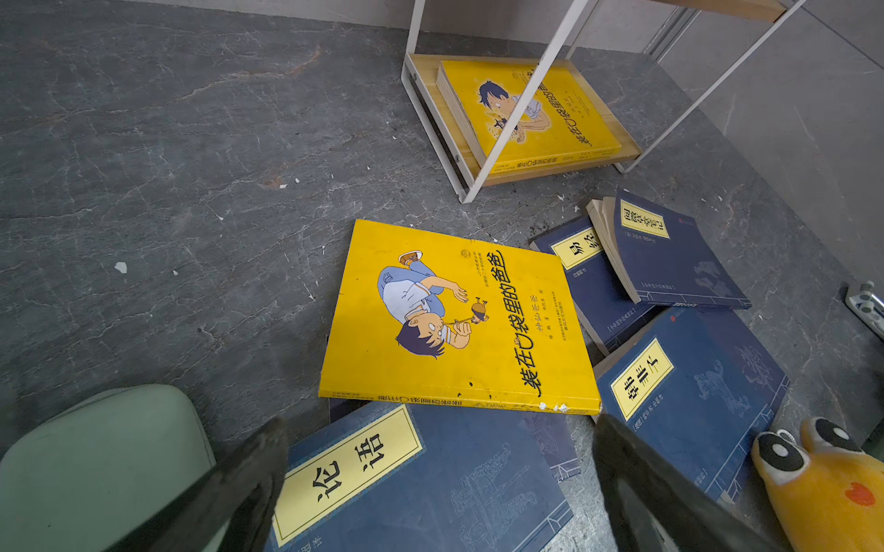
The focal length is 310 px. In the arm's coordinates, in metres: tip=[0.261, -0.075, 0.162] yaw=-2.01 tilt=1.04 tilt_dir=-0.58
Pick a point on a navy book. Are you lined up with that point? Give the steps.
Navy book: pixel (420, 477)
Where the gripper would land if lowered straight down: (391, 456)
Gap right in the image ≈ 0.021 m
Gap up in the image ≈ -0.011 m
Image right, in the arm's axes = (cos(yaw), sin(yaw)) = (cos(-2.01), sin(-2.01)) = (-0.425, -0.905)
Image up, in the arm's axes = (-sin(yaw), cos(yaw)) = (0.905, -0.425)
Move = gap right × image right + gap up × image up = 0.021 × (-0.425, -0.905) + (-0.011) × (0.905, -0.425) = (-0.019, -0.014) m
Target = tip + move = (0.261, -0.075) + (-0.019, -0.014) = (0.242, -0.089) m
Distance to move = √((-0.019)² + (-0.014)²) = 0.024 m
Lined up (within 0.02 m)? 0.024 ≥ 0.02, so no
